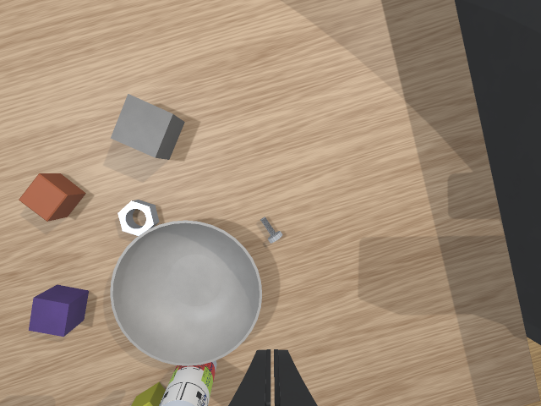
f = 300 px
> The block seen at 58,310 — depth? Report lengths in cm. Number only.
34.8
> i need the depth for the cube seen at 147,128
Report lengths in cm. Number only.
32.2
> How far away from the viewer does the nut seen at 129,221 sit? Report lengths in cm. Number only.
37.1
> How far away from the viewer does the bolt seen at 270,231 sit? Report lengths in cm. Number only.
37.7
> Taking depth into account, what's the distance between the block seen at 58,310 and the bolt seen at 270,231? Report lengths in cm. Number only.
26.4
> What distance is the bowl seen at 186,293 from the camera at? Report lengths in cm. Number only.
38.9
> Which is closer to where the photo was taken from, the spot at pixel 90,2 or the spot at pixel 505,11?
spot at pixel 90,2
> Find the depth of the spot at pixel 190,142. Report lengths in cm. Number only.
37.4
